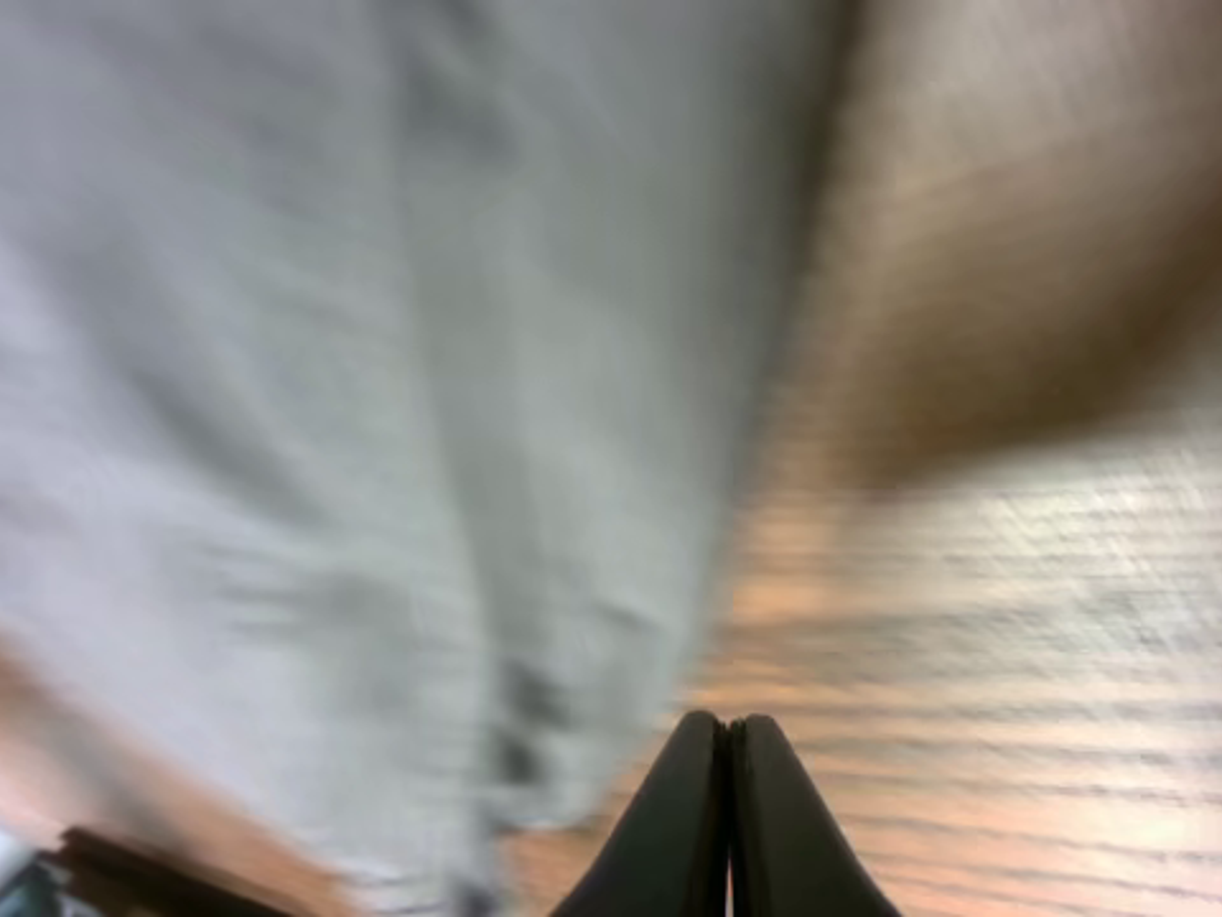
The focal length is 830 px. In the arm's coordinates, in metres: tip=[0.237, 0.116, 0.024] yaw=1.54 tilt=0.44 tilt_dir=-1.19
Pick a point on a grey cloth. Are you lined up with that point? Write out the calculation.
Grey cloth: at (357, 245)
Where the gripper would land: (815, 579)
Offset right in the image ≈ -0.076 m
Offset up in the image ≈ 0.038 m
Image right, in the arm's axes = (cos(yaw), sin(yaw)) = (cos(1.54), sin(1.54)) = (0.031, 1.000)
Image up, in the arm's axes = (-sin(yaw), cos(yaw)) = (-1.000, 0.031)
Move = offset right * image right + offset up * image up = -0.076 * (0.031, 1.000) + 0.038 * (-1.000, 0.031) = (-0.040, -0.075) m
New position = tip + move = (0.237, 0.116) + (-0.040, -0.075) = (0.197, 0.041) m
Distance to move = sqrt((-0.040)^2 + (-0.075)^2) = 0.085 m
Lined up (within 0.02 m)? 0.085 >= 0.02, so no
